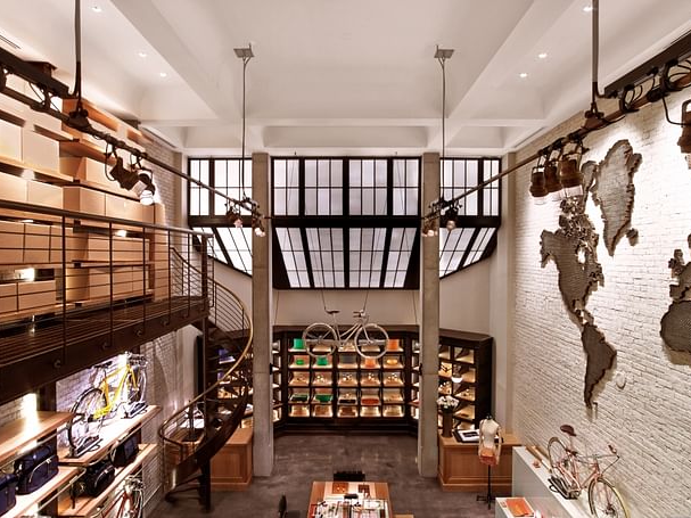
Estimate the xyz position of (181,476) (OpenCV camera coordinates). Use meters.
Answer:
(-2.49, 3.30, 6.32)

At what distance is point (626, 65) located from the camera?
4.39 m

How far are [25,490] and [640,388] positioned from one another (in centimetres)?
628

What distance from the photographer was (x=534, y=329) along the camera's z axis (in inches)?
281

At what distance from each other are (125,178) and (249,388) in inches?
248

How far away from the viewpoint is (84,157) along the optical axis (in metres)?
5.20

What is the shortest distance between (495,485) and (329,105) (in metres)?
7.21

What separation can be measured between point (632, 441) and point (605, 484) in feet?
2.42

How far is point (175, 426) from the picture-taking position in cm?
782

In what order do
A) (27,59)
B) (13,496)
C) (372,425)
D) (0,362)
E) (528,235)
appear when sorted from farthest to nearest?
(372,425)
(528,235)
(27,59)
(13,496)
(0,362)

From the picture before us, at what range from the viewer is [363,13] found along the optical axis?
426 centimetres

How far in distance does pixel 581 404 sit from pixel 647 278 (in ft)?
7.06

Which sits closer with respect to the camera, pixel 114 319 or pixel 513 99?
pixel 114 319

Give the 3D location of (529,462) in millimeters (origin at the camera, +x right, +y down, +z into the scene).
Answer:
(2874, 3174, 6465)

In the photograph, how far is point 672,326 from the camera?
4.05m

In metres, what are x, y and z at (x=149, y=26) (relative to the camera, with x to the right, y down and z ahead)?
(-1.84, -2.18, 3.90)

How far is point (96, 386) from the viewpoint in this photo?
549 centimetres

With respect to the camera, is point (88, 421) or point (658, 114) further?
point (88, 421)

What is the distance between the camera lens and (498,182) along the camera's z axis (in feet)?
28.4

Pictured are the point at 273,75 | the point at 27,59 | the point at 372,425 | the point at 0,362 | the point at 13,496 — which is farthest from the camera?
the point at 372,425

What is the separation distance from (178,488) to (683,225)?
28.1 ft

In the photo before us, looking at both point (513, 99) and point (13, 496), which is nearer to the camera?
point (13, 496)

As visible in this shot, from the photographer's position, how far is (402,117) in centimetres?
615
